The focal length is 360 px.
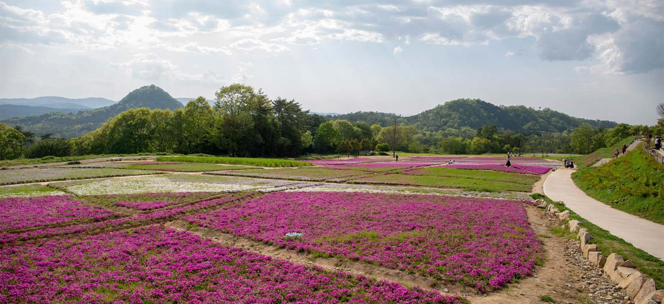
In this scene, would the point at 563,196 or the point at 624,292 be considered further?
the point at 563,196

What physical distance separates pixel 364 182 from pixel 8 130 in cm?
8780

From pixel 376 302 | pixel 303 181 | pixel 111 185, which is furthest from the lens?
pixel 303 181

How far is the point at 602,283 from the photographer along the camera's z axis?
987 cm

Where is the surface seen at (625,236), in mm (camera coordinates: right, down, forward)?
(11164, 3227, 13789)

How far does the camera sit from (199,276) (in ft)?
32.4

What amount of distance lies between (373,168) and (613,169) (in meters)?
25.3

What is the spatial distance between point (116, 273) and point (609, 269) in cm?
1391

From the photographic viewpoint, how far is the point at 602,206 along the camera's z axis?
819 inches

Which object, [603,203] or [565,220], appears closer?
[565,220]

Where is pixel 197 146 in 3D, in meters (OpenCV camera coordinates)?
(-28.54, -1.13, 76.94)

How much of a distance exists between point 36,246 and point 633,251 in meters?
19.4

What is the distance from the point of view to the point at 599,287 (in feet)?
31.6

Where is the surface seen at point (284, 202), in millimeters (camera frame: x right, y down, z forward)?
(-2781, 2928, 21062)

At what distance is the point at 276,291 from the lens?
355 inches

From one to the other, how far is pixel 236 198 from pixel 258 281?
1307cm

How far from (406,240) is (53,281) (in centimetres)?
1061

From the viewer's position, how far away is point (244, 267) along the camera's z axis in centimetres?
1061

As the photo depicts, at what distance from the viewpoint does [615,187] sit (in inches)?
940

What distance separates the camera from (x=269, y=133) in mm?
78188

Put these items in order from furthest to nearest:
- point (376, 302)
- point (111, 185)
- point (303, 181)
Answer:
point (303, 181) > point (111, 185) > point (376, 302)

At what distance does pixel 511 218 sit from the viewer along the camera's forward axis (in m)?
17.2

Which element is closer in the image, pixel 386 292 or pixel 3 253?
pixel 386 292
